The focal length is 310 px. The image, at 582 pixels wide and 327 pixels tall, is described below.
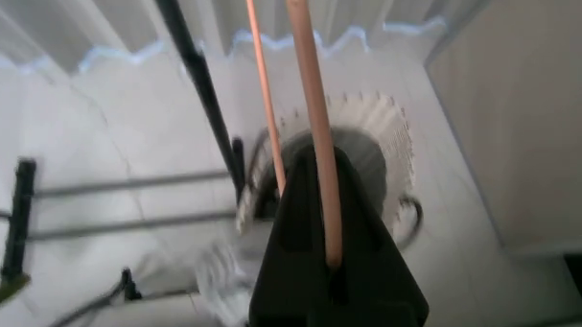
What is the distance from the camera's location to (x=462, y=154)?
3.822 ft

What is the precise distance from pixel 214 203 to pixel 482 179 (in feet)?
3.124

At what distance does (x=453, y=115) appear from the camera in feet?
3.891

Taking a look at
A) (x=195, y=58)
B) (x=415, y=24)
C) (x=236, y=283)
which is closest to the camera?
(x=195, y=58)

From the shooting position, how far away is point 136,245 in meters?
1.001

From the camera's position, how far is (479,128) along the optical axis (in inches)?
42.54

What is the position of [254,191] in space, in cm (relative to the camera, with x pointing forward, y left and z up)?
(64.6, 7.6, -5.8)

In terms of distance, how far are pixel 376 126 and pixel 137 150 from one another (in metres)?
0.823

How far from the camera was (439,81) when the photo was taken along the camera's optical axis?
4.033 feet

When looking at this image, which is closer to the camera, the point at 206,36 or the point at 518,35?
the point at 518,35

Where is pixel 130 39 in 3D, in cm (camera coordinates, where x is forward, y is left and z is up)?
(112.8, 58.7, 45.4)

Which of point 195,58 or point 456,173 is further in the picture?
point 456,173

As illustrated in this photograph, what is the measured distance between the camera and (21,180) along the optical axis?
1.007 meters

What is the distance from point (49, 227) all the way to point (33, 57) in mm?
644

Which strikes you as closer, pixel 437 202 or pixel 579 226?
pixel 579 226

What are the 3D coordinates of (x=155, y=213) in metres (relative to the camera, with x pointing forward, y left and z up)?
(1.037, 0.454, -0.168)

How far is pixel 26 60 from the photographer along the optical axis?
44.92 inches

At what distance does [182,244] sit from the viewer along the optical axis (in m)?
1.012

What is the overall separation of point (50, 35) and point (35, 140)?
364 mm

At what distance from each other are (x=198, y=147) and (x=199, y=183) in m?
0.136

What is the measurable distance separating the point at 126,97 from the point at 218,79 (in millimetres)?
347

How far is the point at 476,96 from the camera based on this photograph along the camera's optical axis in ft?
3.557

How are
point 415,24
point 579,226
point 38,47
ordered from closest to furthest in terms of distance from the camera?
point 579,226 → point 38,47 → point 415,24
